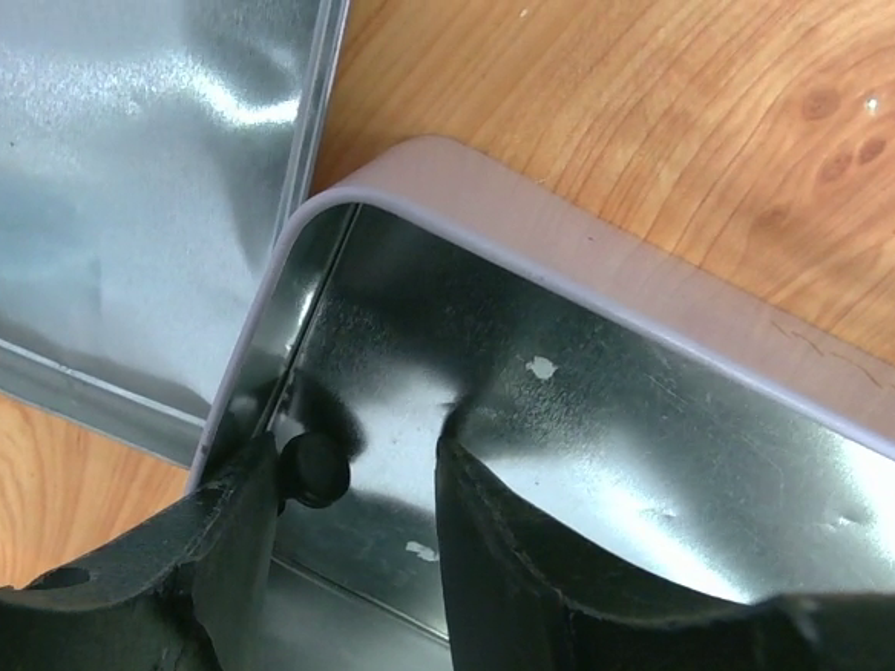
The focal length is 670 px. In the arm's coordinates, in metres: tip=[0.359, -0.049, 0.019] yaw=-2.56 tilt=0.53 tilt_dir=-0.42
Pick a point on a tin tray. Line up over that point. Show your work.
Tin tray: pixel (55, 153)
Where the gripper would land: (356, 452)
Gap right in the picture ≈ -0.070 m
Gap up in the picture ≈ 0.061 m
Picture right, in the arm's axes = (cos(yaw), sin(yaw)) = (cos(-2.56), sin(-2.56)) = (-0.836, -0.549)
Picture up, in the arm's axes = (-sin(yaw), cos(yaw)) = (0.549, -0.836)
Move = gap right × picture right + gap up × picture up = -0.070 × (-0.836, -0.549) + 0.061 × (0.549, -0.836) = (0.092, -0.013) m
New position = tip + move = (0.359, -0.049) + (0.092, -0.013) = (0.451, -0.062) m
Length of the move = √(0.092² + (-0.013)²) = 0.093 m
Lined up before moving (within 0.02 m)? 0.093 ≥ 0.02, so no
